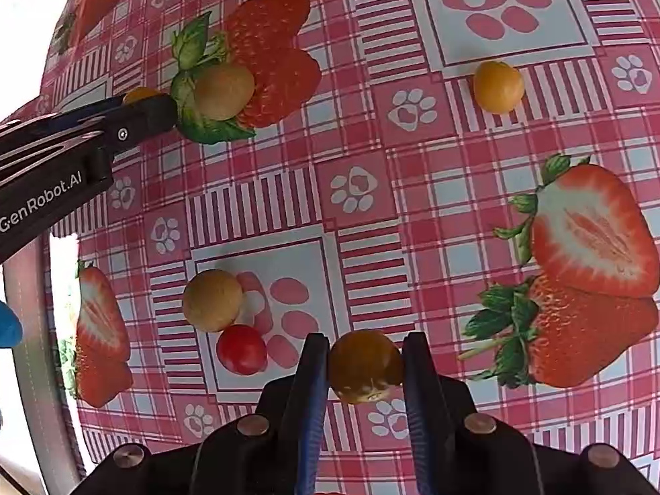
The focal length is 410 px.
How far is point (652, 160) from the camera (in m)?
0.13
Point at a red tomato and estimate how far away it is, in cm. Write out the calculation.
Pixel: (240, 346)
Edges: (241, 324), (241, 375)
Span in the image = 375 − 324 = 51 px
True span ≈ 2.1 cm
Distance from the camera = focal length × true span / span in the image = 410 × 2.1 / 51 = 16.9 cm
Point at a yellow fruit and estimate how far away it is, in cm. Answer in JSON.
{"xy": [498, 82], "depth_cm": 13.6}
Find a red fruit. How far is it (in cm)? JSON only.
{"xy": [591, 237], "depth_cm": 14.0}
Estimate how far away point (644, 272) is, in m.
0.13
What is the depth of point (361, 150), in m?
0.16
